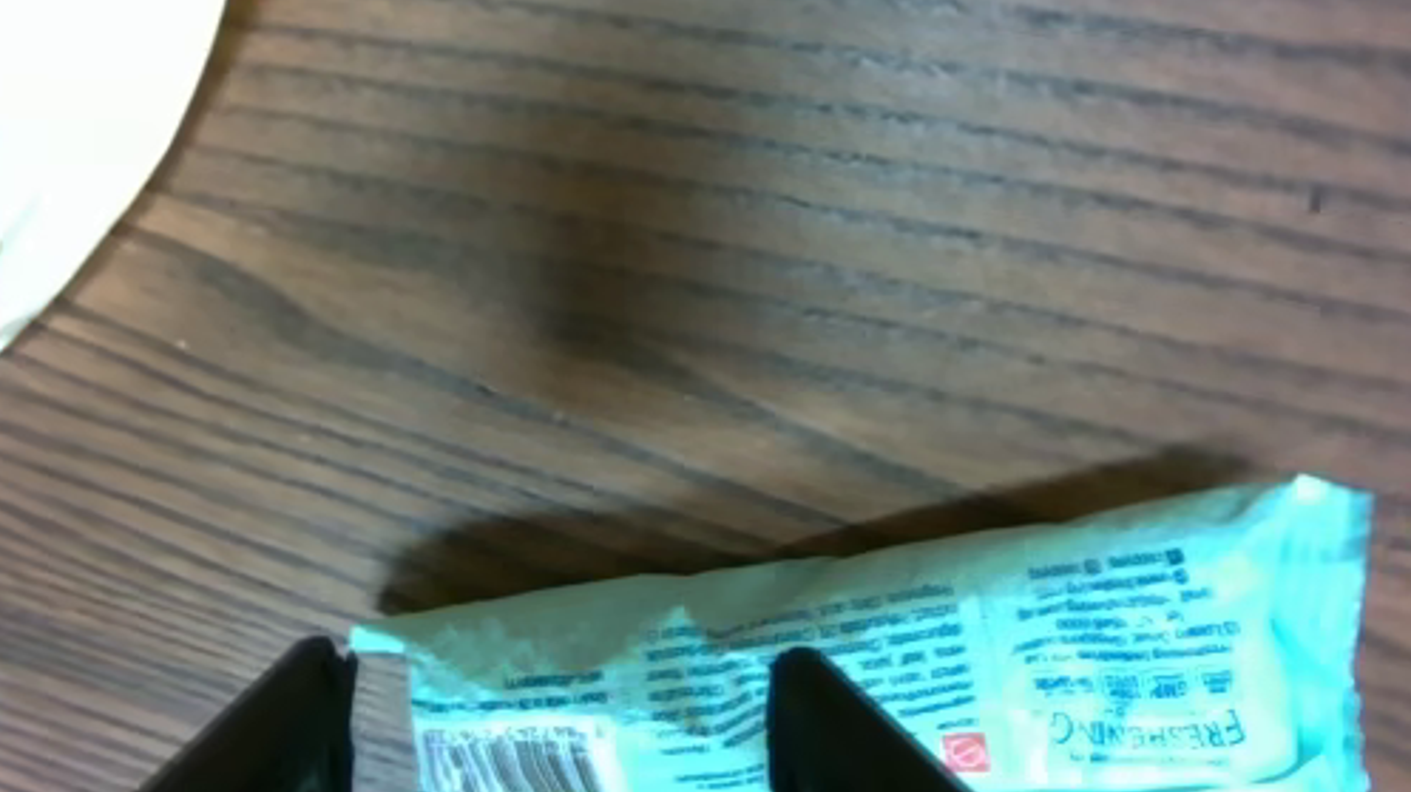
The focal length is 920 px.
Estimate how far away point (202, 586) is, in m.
0.145
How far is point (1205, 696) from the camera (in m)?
0.104
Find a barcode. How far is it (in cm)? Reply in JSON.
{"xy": [495, 767], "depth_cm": 12.0}
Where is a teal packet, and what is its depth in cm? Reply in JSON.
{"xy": [1108, 654], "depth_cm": 10.7}
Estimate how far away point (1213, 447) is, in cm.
12.6
